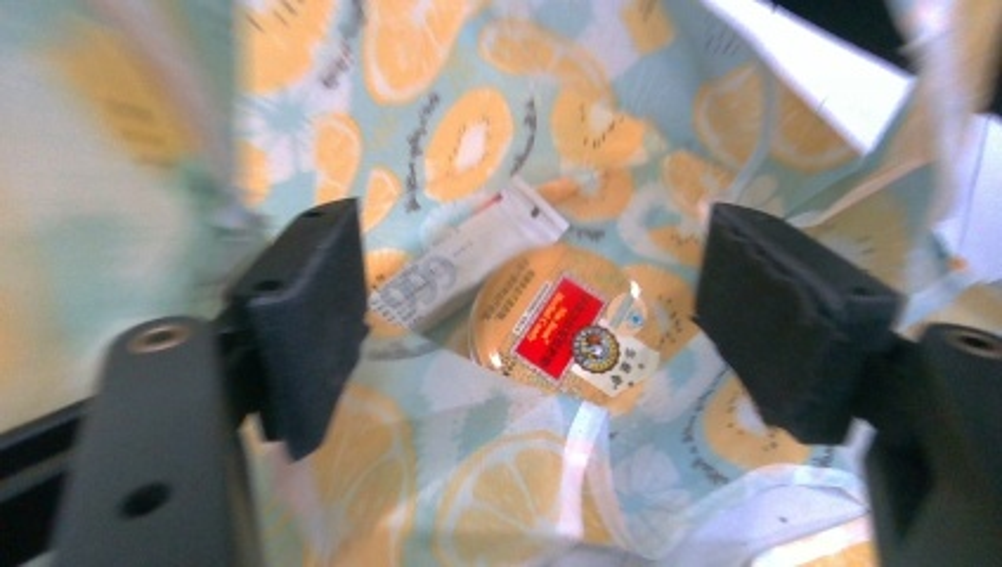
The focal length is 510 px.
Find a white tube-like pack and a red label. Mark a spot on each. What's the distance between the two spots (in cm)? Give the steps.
White tube-like pack: at (466, 261), depth ≈ 21.0 cm
Red label: at (556, 324), depth ≈ 19.8 cm
Offset in the image plane ≈ 4.3 cm
Depth offset = 21.0 - 19.8 = 1.2 cm
Straight-line distance = √(offset in the image plane² + depth offset²) = √(4.3² + 1.2²) = 4.5 cm
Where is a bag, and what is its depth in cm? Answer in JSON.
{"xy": [473, 131], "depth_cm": 21.5}
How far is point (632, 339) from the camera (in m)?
0.201
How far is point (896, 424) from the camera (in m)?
0.074
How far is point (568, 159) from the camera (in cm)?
23.6
